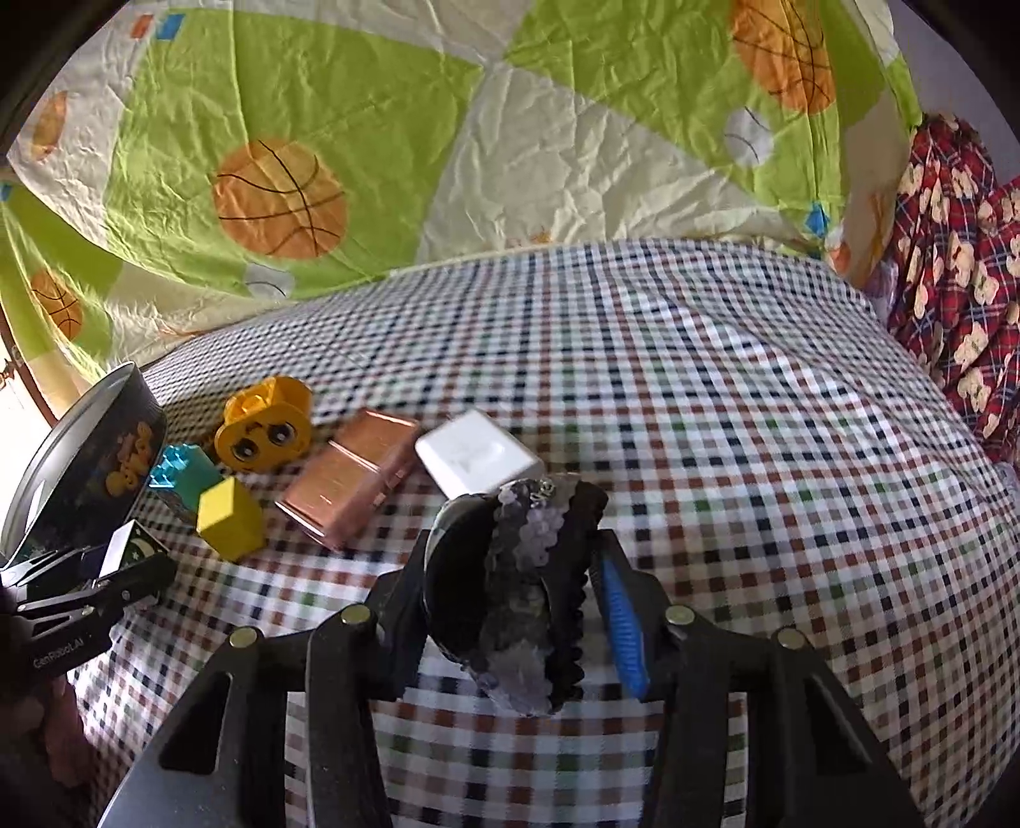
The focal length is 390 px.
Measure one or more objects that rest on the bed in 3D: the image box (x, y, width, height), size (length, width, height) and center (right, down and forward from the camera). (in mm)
1. copper rectangular case: [277, 409, 144, 142], [71, 44, 17], [-73, 30, 173] mm

